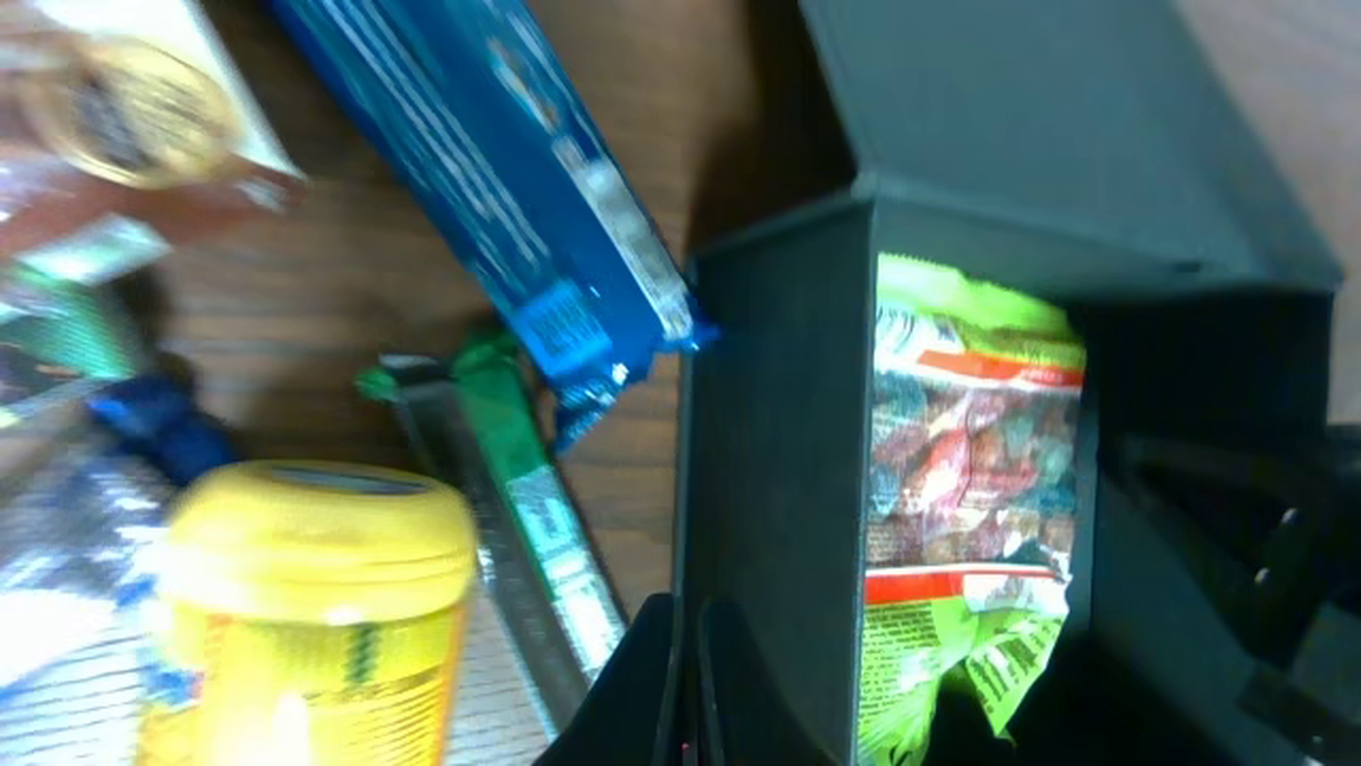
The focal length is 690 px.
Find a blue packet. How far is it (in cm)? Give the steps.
Pixel: (441, 71)
Endpoints: (432, 216), (587, 115)
Span in pixels = sqrt((587 - 432)^2 + (216 - 115)^2) = 185 px
True span ≈ 4.2 cm
Depth = focal length * true span / span in pixels = 690 * 4.2 / 185 = 15.7 cm
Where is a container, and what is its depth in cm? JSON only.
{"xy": [320, 564], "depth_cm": 12.2}
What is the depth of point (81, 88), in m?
0.105
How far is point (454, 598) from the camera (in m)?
0.137
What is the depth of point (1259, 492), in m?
0.198
